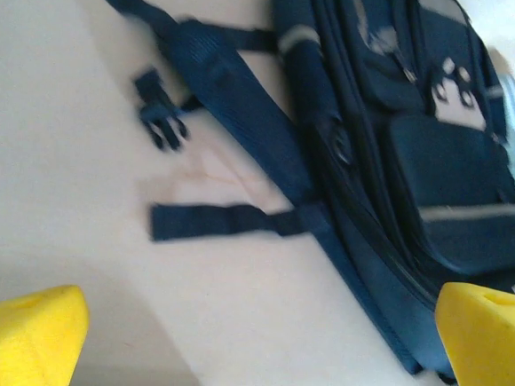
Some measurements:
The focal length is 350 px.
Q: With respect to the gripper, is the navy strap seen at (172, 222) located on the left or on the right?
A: left
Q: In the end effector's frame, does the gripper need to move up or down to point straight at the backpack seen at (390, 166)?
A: down
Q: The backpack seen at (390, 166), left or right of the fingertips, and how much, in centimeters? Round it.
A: right: 11 centimeters
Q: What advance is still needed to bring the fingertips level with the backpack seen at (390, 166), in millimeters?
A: 202 millimeters
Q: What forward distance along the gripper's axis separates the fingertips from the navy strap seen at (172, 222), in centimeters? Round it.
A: 12 centimeters
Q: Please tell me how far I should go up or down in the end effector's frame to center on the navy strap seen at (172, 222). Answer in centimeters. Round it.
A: down: 6 centimeters
